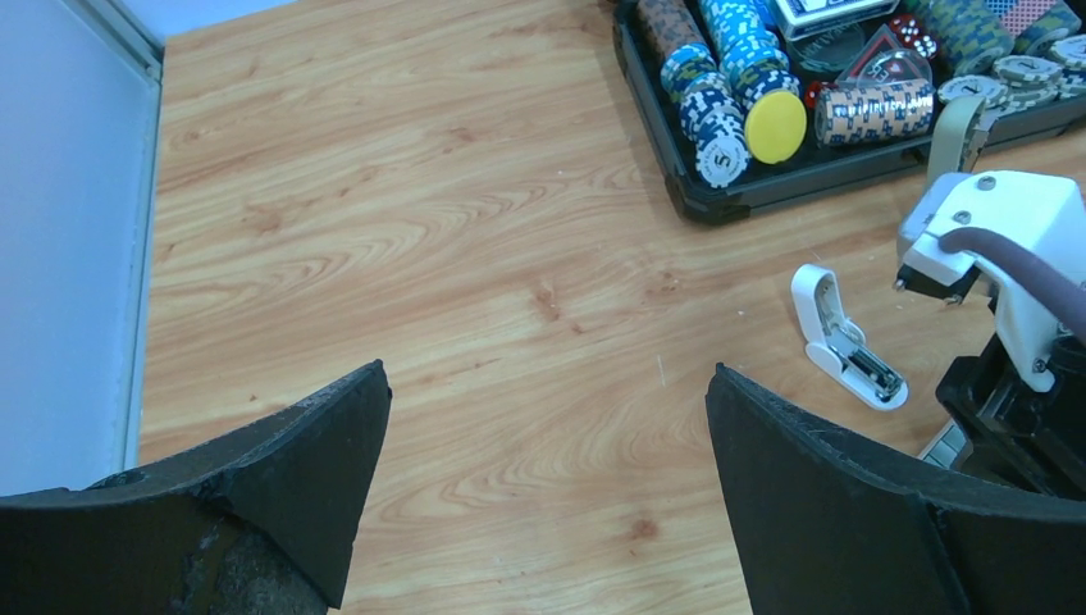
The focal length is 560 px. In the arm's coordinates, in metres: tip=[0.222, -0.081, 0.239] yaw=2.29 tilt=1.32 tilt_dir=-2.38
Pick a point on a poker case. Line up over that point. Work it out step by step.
Poker case: pixel (824, 172)
Spot straight below the gripper: (598, 487)
Gap right in the picture ≈ 0.163 m
Gap up in the picture ≈ 0.200 m
Picture right, in the arm's axes = (cos(yaw), sin(yaw)) = (cos(2.29), sin(2.29)) = (-0.659, 0.752)
Picture up, in the arm's axes = (-sin(yaw), cos(yaw)) = (-0.752, -0.659)
Move = gap right × picture right + gap up × picture up = 0.163 × (-0.659, 0.752) + 0.200 × (-0.752, -0.659) = (-0.258, -0.009) m
Goal = tip + move = (0.222, -0.081) + (-0.258, -0.009) = (-0.036, -0.090) m
Distance to move = √((-0.258)² + (-0.009)²) = 0.258 m
Lined up before moving (within 0.02 m)? 0.258 ≥ 0.02, so no
